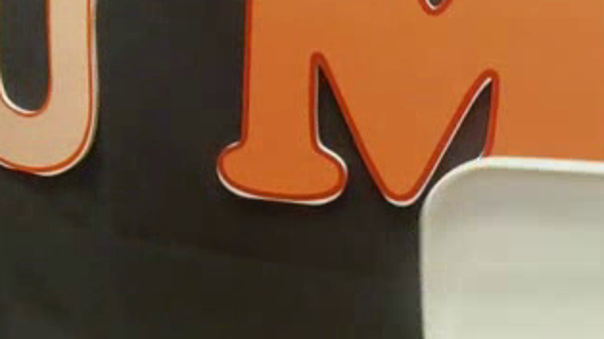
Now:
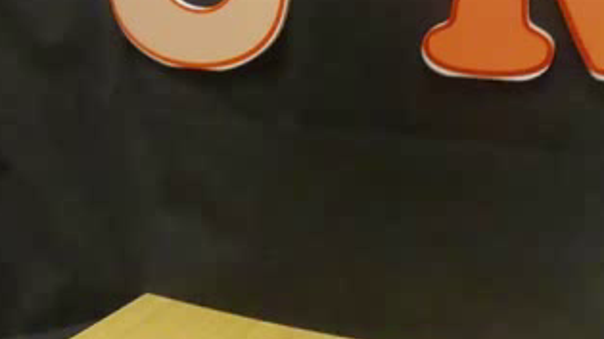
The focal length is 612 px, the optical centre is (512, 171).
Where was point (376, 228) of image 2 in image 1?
[196, 338]
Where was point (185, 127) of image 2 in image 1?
[23, 225]
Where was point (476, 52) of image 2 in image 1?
[269, 174]
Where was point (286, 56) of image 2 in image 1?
[100, 166]
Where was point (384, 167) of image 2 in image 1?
[195, 280]
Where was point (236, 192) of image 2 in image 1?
[71, 292]
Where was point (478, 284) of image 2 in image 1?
out of view
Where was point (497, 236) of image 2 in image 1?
out of view
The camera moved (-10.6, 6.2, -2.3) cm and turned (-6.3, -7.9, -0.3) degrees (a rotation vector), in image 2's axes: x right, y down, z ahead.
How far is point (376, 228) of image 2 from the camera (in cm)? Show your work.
Match in image 1: (196, 338)
Lens distortion: too large to triangulate
Depth by eye ≈ 63.4 cm
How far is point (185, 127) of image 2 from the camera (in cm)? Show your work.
Match in image 1: (23, 225)
Lens distortion: too large to triangulate
Depth by eye ≈ 63.1 cm
